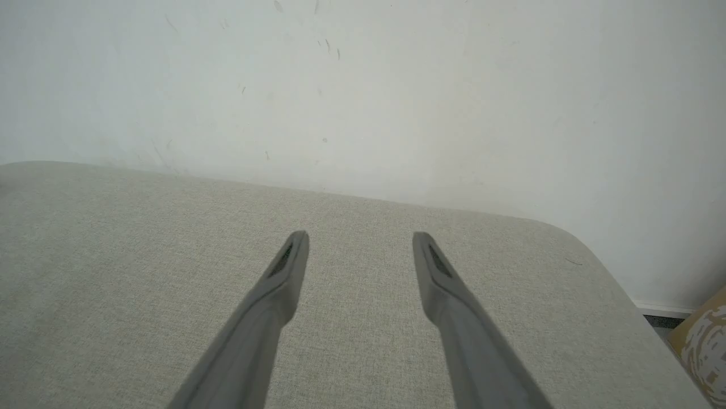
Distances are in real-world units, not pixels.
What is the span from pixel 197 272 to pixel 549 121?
1.829 feet

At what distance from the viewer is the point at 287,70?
19.01 inches

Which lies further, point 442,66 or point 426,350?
point 442,66

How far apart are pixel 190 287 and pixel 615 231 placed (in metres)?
0.753

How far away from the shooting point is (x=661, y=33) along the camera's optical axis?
37.3 centimetres

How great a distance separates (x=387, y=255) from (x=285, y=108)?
0.353 meters

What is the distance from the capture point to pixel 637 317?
0.296 m

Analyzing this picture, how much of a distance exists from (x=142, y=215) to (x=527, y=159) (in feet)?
2.013

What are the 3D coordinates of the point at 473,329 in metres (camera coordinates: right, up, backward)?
(0.028, -0.031, -0.068)

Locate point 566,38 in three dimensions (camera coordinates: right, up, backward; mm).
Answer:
(302, 242, -397)

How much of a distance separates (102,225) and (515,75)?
0.609m

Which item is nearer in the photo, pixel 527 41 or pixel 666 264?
pixel 527 41

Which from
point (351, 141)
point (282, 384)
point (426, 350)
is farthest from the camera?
point (351, 141)

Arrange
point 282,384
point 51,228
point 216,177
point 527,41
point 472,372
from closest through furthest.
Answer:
1. point 472,372
2. point 282,384
3. point 51,228
4. point 527,41
5. point 216,177

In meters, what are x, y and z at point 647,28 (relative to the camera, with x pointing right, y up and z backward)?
(0.410, 0.251, -0.373)

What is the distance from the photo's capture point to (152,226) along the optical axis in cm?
33.5

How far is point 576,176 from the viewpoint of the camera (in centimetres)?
51.3

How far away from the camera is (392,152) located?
0.541 metres

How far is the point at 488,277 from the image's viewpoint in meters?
0.314

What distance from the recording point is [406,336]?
0.242 metres

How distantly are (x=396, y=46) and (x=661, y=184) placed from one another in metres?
0.547

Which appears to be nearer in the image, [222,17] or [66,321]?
[66,321]

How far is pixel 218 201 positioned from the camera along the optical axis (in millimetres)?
402
